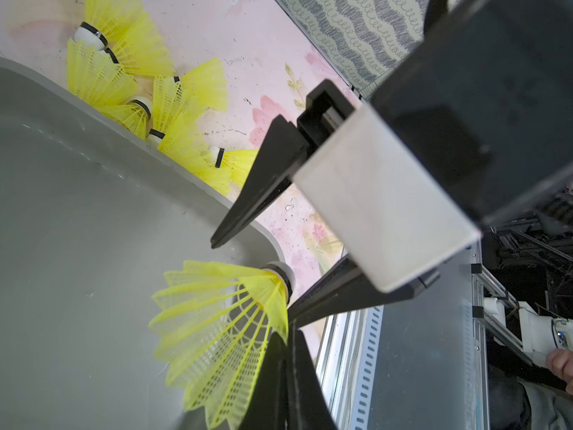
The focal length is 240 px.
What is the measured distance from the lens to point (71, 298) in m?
0.224

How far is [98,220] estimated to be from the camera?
0.805 feet

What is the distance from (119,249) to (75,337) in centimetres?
8.0

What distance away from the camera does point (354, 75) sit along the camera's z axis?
0.632 meters

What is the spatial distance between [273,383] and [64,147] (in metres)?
0.297

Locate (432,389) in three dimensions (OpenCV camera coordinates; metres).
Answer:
(0.310, 0.345, 0.520)

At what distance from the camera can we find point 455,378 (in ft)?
1.902

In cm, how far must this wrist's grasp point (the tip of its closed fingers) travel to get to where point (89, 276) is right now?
23.6

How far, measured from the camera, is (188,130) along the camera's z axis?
28.9 centimetres

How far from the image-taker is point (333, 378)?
383 millimetres

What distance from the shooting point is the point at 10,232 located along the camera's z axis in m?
0.209

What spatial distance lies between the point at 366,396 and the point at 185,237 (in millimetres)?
386

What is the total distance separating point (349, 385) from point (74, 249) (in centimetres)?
41.6

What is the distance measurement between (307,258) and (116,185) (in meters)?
0.277

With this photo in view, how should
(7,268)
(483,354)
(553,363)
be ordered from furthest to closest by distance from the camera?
(553,363) > (483,354) > (7,268)

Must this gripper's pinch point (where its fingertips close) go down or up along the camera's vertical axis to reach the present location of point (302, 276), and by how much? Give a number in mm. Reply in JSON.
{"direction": "down", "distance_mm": 42}

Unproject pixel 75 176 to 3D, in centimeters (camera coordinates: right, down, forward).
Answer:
(-21.2, -3.6, 24.0)

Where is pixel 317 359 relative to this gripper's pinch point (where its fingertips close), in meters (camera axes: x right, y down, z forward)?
(0.048, 0.158, 0.278)

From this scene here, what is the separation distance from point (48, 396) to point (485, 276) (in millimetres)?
985

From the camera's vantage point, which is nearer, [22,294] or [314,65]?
[22,294]

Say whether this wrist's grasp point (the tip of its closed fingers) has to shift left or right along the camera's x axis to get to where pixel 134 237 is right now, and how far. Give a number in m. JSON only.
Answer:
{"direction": "left", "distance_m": 0.164}

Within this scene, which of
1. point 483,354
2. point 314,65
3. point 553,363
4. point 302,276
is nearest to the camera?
point 302,276

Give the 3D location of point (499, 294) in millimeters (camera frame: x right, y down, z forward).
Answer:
(700, 242, 800)

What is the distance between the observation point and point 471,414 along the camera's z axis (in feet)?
1.928

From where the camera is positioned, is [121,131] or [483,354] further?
[483,354]

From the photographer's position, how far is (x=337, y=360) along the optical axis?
394mm

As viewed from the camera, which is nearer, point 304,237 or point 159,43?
point 159,43
